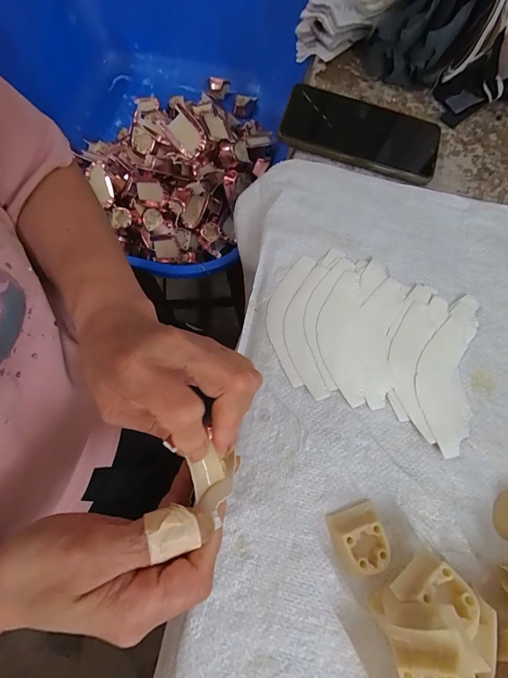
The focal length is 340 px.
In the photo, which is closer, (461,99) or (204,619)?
(204,619)

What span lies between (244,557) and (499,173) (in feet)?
1.47

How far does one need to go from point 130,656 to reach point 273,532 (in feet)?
2.98

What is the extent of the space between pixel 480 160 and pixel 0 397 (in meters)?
0.49

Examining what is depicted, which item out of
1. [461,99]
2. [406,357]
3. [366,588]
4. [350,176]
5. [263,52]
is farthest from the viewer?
[263,52]

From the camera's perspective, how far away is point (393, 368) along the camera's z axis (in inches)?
11.48

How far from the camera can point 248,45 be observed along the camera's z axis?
0.64m

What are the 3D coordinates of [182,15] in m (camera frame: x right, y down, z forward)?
(-0.134, -0.608, 0.647)

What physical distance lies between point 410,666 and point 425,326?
23.1cm

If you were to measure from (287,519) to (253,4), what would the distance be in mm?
797

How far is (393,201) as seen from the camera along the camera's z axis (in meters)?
0.34

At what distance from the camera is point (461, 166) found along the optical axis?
1.207 ft

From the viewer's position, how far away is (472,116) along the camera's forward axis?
39.0 centimetres

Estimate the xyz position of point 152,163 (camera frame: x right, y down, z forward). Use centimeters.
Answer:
(-13.6, -23.4, 46.0)

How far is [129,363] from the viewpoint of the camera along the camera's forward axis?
0.538ft

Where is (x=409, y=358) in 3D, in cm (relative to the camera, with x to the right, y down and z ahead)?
(13.3, 1.7, 29.4)

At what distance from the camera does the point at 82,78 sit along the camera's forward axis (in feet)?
2.24

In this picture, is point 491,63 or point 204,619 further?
point 491,63

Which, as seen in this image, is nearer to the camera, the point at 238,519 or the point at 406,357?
the point at 238,519

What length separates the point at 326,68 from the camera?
1.274ft

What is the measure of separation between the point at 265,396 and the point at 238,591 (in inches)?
5.47

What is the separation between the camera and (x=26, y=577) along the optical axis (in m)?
0.15

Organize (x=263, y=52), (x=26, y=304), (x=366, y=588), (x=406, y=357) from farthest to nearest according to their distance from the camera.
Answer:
(x=263, y=52), (x=406, y=357), (x=366, y=588), (x=26, y=304)
